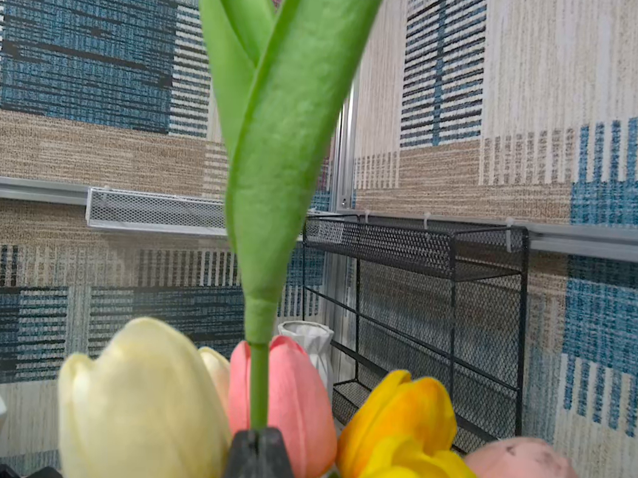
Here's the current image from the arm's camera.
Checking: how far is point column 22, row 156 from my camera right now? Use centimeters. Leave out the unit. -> 56.2
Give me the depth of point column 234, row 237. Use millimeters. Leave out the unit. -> 91
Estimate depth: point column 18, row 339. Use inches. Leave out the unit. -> 22.9
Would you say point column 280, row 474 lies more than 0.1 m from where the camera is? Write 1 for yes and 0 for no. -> 0
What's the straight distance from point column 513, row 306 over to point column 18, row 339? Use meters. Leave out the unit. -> 0.721
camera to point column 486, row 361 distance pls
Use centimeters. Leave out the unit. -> 61.7
